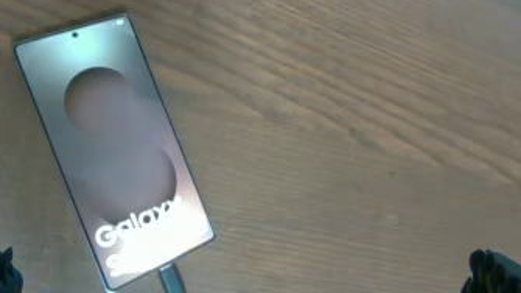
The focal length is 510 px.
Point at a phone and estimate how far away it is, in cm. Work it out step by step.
Position in the image: (84, 67)
Edge pixels: (70, 28), (161, 265)
Size in pixels = sqrt((161 - 70)^2 + (265 - 28)^2) = 254 px
Actual size ≈ 16.1 cm
Depth = focal length * actual size / size in pixels = 510 * 16.1 / 254 = 32.3 cm
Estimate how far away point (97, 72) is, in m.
0.32
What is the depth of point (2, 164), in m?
0.30
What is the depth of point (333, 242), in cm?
38.9
